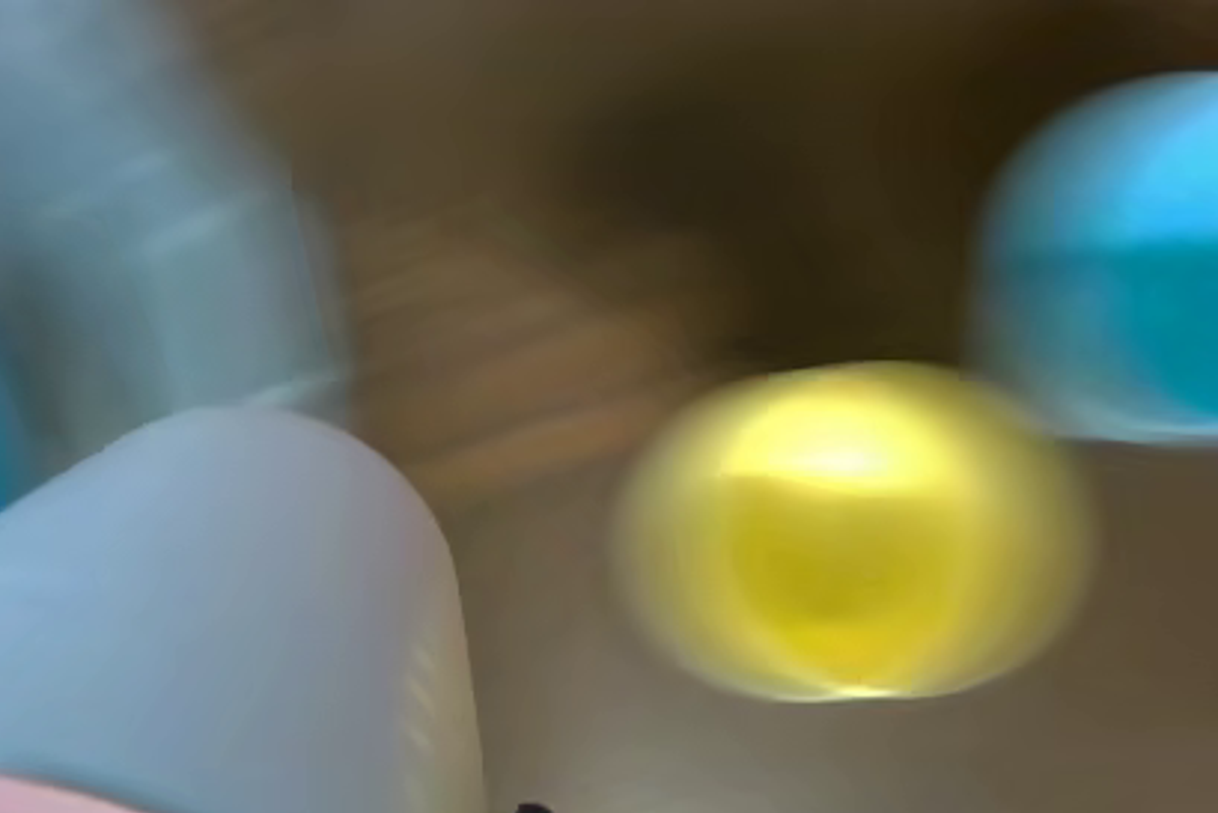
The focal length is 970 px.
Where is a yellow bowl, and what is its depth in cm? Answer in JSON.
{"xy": [856, 534], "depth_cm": 22.6}
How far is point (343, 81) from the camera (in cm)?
34.6
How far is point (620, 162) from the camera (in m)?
0.317
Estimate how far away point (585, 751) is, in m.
0.310
